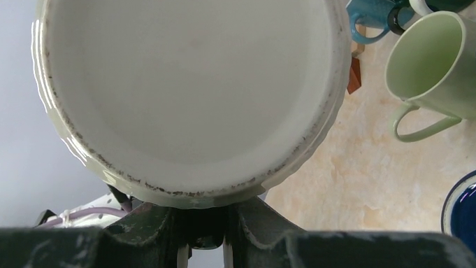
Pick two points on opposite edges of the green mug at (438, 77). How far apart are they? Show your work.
Actual span ≈ 11.9 cm
Edges: (433, 12), (443, 129)
Apparent span = √((443 - 433)² + (129 - 12)²) = 117 px
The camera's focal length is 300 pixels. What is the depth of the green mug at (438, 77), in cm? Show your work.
Depth = focal length × actual span / apparent span = 300 × 11.9 / 117 = 30.5 cm
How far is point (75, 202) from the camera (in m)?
0.767
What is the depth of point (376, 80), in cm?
47.7
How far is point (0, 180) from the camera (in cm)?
72.8
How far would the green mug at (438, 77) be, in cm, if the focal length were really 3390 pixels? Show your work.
Depth = focal length × actual span / apparent span = 3390 × 11.9 / 117 = 344.8 cm
